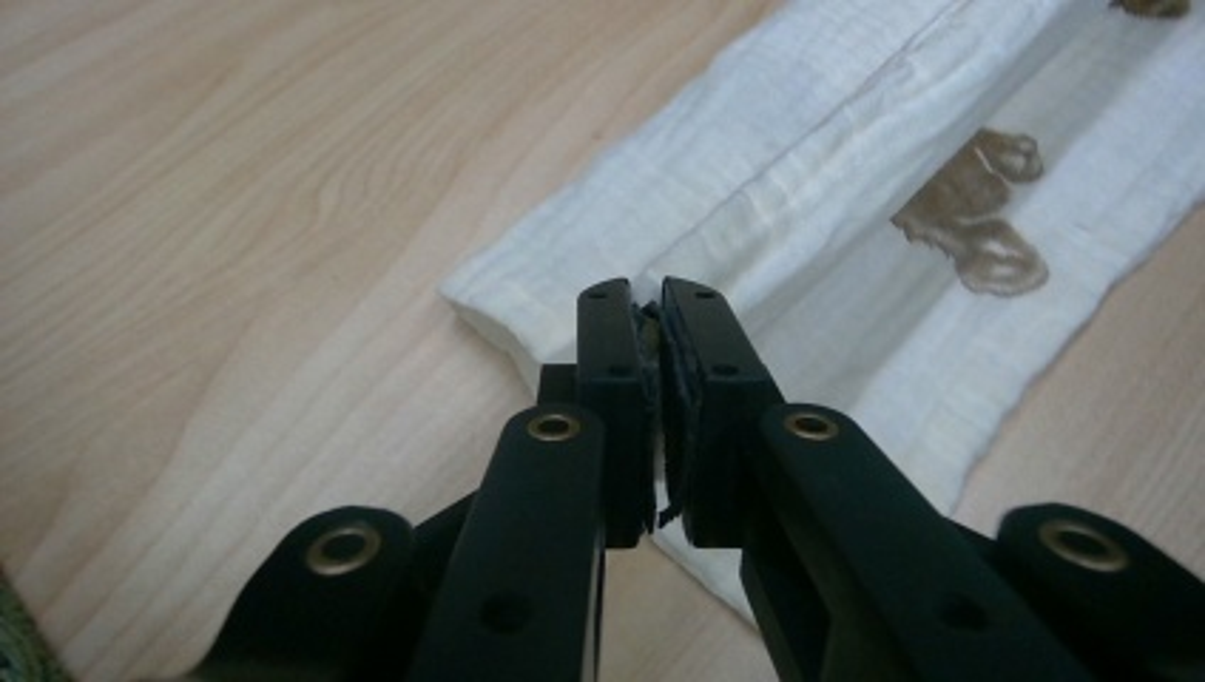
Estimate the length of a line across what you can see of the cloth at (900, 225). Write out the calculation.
True span ≈ 13.5 cm
Opposite edges: (708, 70), (1055, 351)
Span in pixels = √((1055 - 708)² + (351 - 70)²) = 447 px
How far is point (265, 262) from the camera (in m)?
0.189
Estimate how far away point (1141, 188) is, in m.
0.196
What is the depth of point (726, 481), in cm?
8.3
